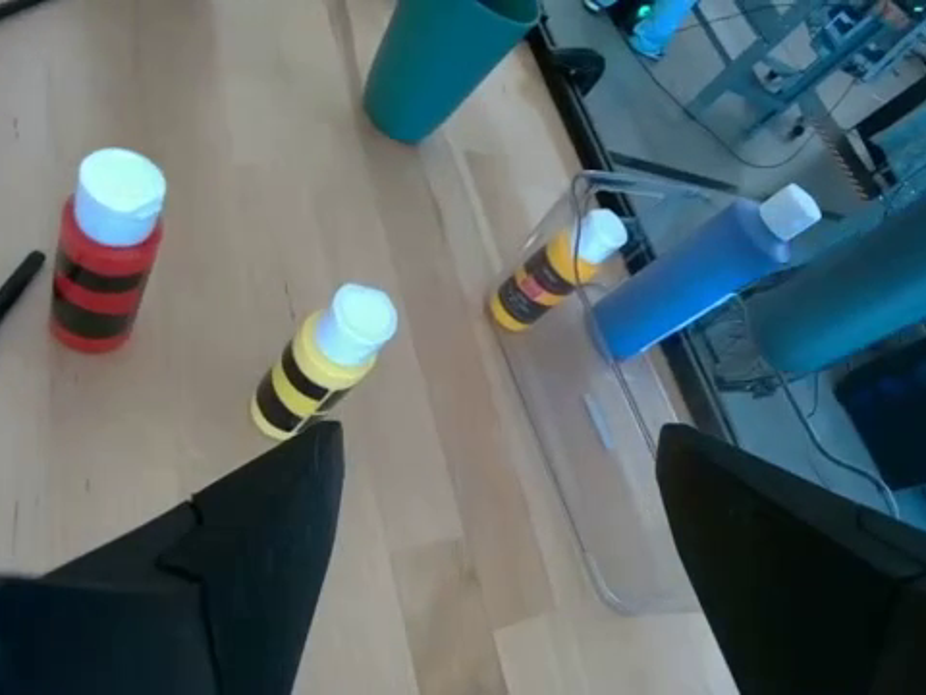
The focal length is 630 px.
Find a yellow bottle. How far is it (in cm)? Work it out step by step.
Pixel: (346, 331)
Edges: (298, 337), (350, 388)
Size in the image = √((350 − 298)² + (388 − 337)²) = 73 px
Actual size ≈ 3.0 cm
Distance = focal length × actual size ÷ size in the image = 630 × 3.0 ÷ 73 = 25.9 cm
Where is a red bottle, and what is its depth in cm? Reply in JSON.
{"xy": [110, 215], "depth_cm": 20.9}
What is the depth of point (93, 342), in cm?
26.8
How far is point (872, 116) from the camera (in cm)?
432.9
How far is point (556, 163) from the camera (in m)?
0.570
